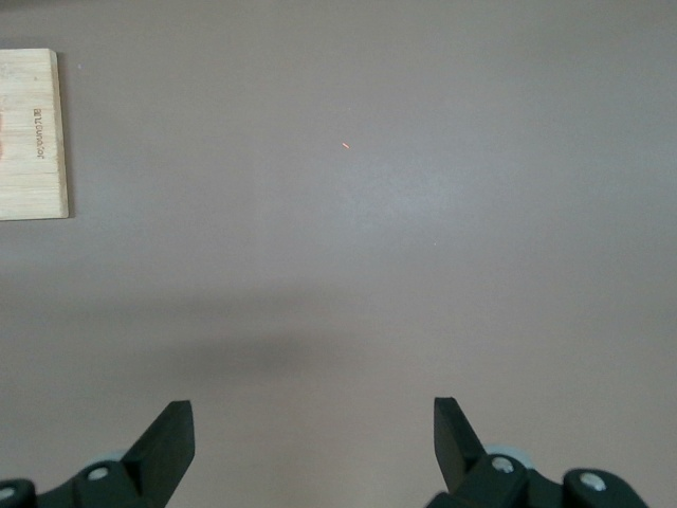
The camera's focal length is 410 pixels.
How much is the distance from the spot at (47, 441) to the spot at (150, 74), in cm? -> Straight line: 57.5 cm.
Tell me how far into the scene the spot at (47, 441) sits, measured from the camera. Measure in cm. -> The spot at (47, 441) sits about 62.0 cm away.
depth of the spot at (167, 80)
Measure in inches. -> Around 23.3 in.
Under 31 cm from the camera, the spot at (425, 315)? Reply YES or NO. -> NO
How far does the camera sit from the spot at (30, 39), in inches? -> It's about 23.1 in away.
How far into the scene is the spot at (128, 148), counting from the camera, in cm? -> Its depth is about 59.6 cm.
